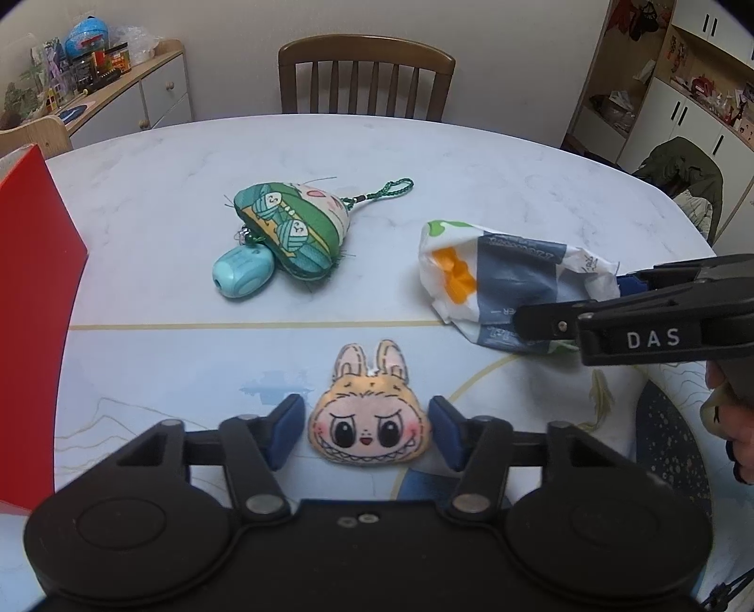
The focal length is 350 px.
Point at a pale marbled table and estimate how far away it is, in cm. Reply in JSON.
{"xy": [471, 160], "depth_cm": 32.6}
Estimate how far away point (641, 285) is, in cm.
16.4
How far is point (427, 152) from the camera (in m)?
0.324
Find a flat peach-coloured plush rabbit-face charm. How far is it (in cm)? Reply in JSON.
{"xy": [369, 426], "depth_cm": 13.4}
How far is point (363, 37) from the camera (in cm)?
65.5
